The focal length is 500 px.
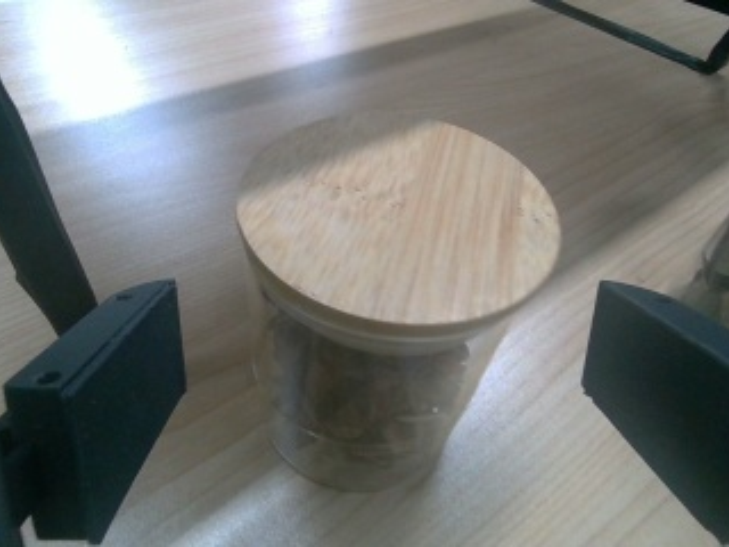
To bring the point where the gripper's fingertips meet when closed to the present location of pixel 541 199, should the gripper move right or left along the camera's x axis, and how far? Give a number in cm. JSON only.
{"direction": "right", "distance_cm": 3.4}

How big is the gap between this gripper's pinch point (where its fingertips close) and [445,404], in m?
0.027

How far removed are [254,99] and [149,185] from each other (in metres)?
0.096

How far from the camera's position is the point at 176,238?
20.8 cm

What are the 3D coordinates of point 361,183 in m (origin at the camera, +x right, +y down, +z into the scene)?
(-0.001, -0.019, 0.107)

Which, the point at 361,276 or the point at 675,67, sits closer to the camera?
the point at 361,276

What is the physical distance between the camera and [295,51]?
0.340 metres

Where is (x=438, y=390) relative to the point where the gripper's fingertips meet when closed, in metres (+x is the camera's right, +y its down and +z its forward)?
(0.011, 0.017, -0.008)

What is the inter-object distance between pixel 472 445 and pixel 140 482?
10.2 cm

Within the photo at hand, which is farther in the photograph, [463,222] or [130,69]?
[130,69]

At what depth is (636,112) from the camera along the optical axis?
0.325 metres

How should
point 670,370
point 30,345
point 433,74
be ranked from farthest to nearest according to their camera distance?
point 433,74 → point 30,345 → point 670,370

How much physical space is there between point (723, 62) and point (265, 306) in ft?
1.395

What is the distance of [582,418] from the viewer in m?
0.171

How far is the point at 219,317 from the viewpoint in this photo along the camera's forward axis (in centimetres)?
18.3

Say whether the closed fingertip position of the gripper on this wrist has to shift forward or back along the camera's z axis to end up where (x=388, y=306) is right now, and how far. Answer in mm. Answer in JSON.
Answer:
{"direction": "back", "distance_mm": 29}

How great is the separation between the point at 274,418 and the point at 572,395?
0.105 meters

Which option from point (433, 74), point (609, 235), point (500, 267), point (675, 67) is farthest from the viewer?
point (675, 67)

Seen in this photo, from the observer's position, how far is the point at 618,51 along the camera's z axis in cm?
39.5

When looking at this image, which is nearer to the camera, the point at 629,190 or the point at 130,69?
the point at 629,190

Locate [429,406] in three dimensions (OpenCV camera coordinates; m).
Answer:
(0.014, 0.030, 0.111)

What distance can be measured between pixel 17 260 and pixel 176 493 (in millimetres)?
77

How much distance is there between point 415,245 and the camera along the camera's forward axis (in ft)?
0.312

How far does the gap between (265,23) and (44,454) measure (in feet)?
1.228

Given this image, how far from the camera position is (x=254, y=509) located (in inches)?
5.51

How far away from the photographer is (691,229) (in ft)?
0.813

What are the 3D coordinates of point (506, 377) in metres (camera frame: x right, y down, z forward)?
(0.051, 0.037, 0.179)
